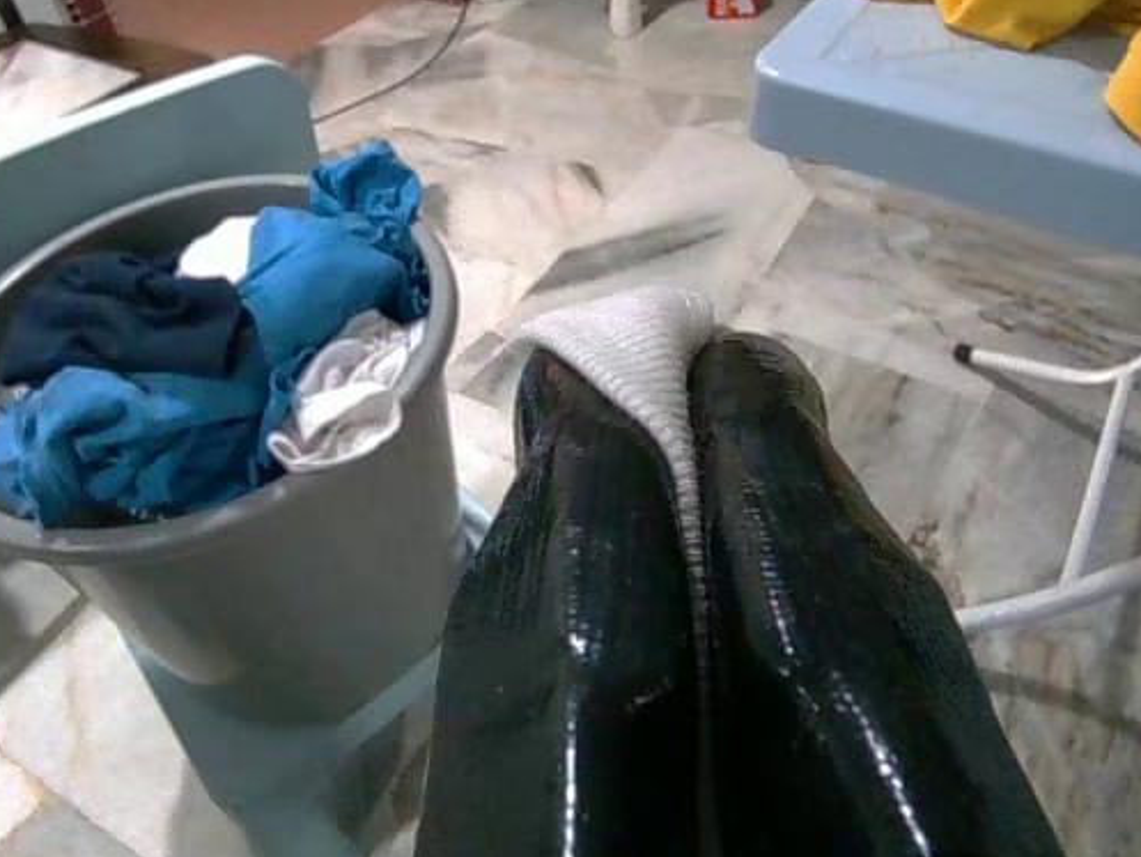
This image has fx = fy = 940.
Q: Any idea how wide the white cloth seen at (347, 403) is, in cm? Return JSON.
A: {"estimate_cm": 5.7}
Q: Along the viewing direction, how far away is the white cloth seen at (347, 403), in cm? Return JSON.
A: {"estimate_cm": 48.5}
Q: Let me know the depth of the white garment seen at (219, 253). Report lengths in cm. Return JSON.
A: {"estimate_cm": 58.4}
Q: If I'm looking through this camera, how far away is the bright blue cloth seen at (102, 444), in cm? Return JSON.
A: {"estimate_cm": 45.1}
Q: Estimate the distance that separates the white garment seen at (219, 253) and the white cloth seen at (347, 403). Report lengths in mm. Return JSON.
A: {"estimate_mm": 169}
